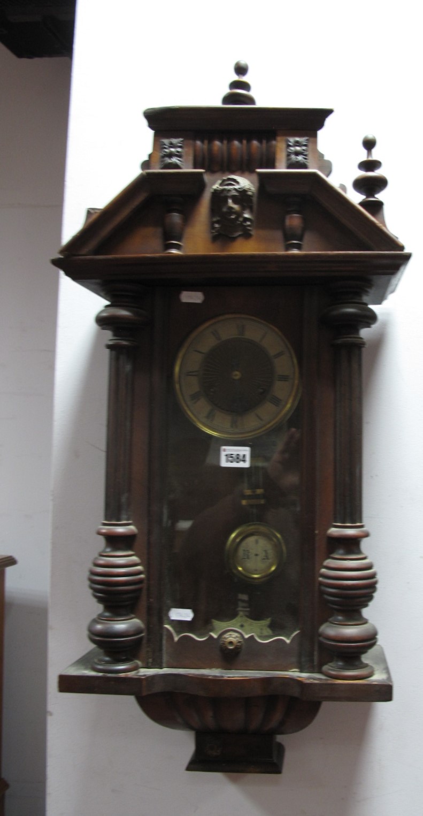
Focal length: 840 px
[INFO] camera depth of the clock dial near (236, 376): 109.9 cm
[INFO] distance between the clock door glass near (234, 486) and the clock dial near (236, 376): 14.2 cm
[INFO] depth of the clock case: 108.6 cm
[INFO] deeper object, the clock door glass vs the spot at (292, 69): the spot at (292, 69)
